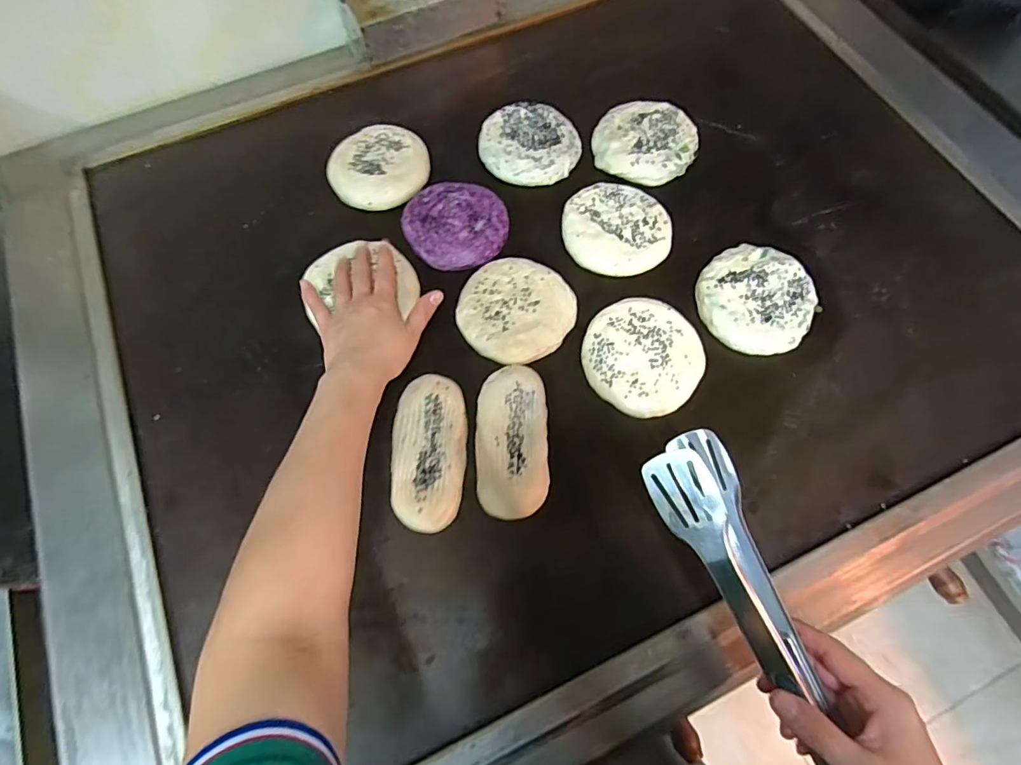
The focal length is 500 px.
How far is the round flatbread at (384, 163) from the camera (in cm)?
61.2
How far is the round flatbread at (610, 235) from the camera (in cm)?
57.0
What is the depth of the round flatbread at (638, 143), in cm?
61.5
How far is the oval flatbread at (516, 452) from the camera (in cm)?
48.0
